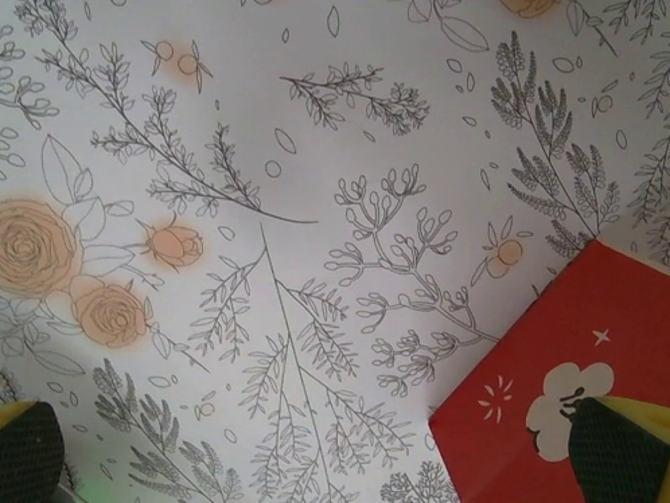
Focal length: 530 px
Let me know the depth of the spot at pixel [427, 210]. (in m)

0.210

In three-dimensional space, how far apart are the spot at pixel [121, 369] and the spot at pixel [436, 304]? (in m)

0.133

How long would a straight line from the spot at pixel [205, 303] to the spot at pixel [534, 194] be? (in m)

0.139

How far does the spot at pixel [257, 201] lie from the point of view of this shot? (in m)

0.199

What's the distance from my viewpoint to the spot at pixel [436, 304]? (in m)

0.223

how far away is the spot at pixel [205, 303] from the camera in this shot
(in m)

0.209

